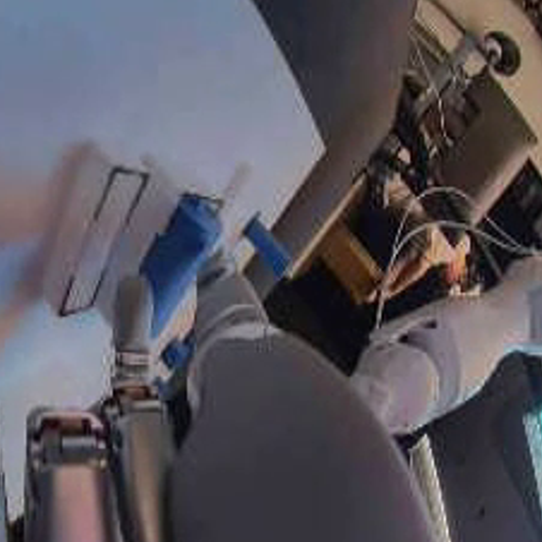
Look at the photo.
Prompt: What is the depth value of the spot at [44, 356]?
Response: 12.9 centimetres

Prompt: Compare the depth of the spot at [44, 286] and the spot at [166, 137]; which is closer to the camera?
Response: the spot at [44, 286]

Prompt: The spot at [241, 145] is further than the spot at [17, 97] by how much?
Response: 12.1 centimetres

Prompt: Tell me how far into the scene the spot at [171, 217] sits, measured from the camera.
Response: 13.0 centimetres

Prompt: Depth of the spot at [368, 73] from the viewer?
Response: 30.5 centimetres

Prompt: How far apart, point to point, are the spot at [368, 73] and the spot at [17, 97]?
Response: 31.1 centimetres

